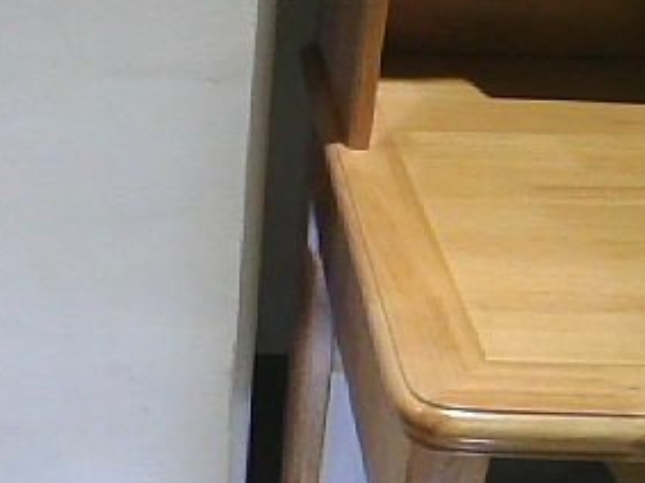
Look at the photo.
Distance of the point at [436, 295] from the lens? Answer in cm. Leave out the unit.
55.6

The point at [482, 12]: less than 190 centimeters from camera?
yep

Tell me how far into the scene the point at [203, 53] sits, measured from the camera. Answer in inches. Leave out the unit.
24.9

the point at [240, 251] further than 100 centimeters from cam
nope

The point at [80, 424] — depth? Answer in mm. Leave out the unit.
744

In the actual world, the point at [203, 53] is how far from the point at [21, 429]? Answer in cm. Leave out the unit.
28.7

